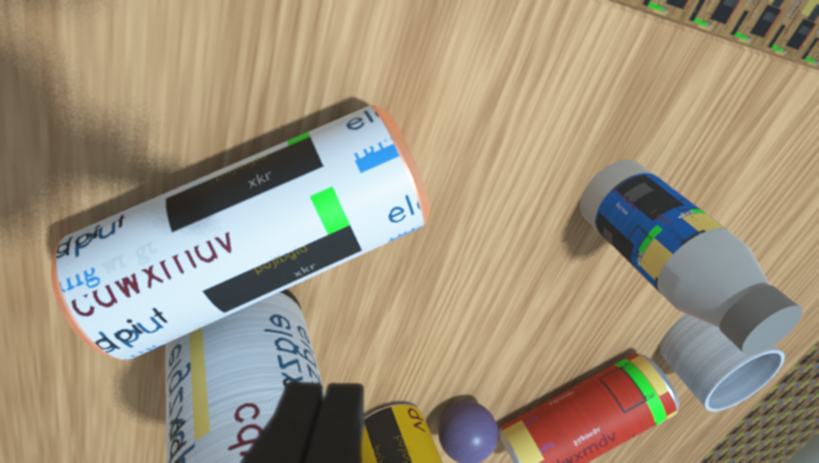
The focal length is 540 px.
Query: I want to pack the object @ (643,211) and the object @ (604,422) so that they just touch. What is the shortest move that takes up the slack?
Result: 0.15 metres.
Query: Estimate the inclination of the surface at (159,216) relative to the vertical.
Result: 12 degrees.
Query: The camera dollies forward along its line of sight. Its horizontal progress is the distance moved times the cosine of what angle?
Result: 47 degrees.
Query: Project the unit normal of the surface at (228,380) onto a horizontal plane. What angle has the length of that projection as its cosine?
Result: 0 degrees.
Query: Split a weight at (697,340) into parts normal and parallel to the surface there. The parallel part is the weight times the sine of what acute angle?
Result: 87 degrees.
